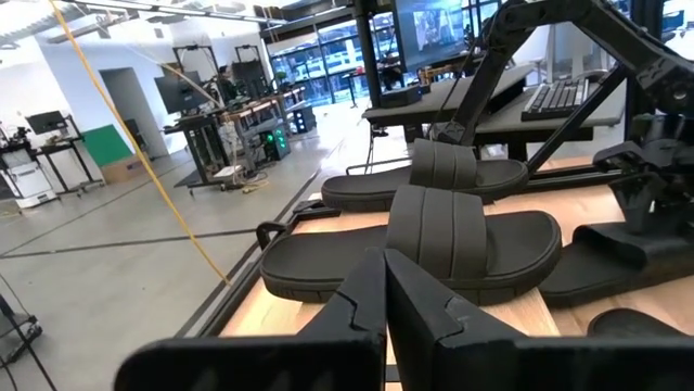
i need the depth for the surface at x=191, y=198 3.78 meters
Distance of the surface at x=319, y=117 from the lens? 5.27 meters
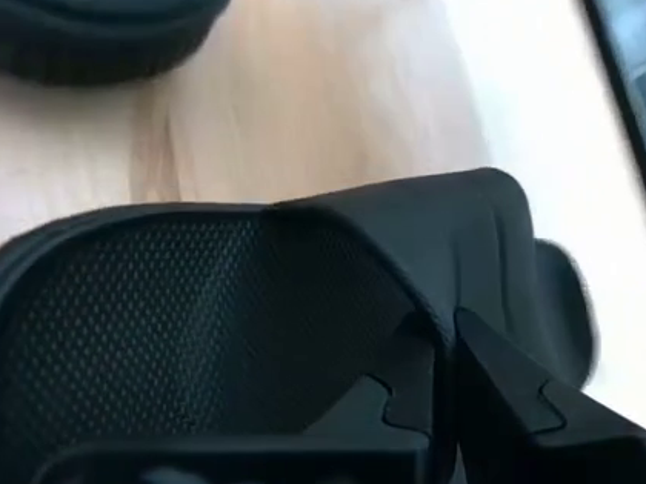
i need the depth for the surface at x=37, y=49 0.13 meters
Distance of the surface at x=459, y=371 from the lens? 0.08 meters
